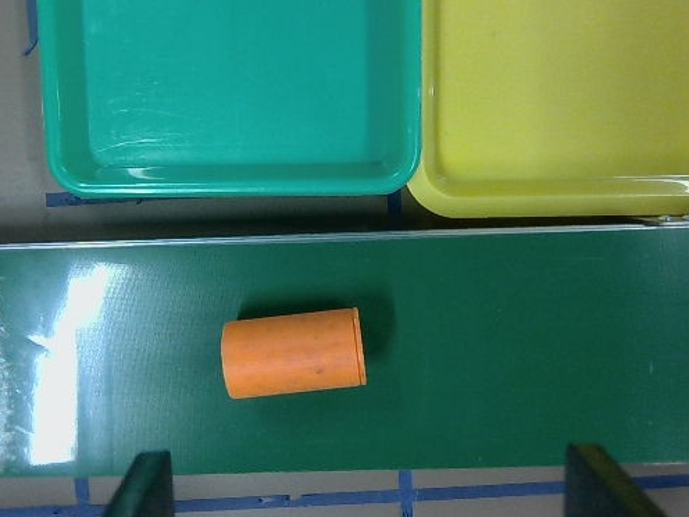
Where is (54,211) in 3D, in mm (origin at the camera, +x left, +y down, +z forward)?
(209, -34, 457)

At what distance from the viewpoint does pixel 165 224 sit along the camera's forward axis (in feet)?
1.513

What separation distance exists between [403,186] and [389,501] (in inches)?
9.28

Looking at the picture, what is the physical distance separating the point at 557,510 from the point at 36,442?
37.5 cm

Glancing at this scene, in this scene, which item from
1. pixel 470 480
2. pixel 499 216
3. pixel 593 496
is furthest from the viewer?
pixel 470 480

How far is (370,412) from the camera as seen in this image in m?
0.415

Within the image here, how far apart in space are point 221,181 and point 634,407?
0.301m

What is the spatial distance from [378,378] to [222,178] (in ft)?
0.551

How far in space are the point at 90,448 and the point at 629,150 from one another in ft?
1.363

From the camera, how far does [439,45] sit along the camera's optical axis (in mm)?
443

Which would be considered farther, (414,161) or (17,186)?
(17,186)

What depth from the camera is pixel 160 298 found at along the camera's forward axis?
40.0cm

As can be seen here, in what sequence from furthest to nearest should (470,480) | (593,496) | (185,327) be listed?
1. (470,480)
2. (185,327)
3. (593,496)

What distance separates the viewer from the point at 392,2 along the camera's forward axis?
16.85 inches

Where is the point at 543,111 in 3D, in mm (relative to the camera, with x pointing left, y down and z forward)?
(-139, -103, 454)

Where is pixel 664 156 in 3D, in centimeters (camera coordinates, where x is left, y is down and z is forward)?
(-22.5, -7.2, 46.1)

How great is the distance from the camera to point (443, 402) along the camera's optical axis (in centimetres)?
41.4

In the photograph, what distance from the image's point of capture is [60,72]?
425mm

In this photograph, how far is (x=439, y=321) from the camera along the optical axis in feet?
1.333

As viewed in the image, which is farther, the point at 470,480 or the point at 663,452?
the point at 470,480

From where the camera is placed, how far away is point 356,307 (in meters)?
0.404

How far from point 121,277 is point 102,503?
0.204 meters
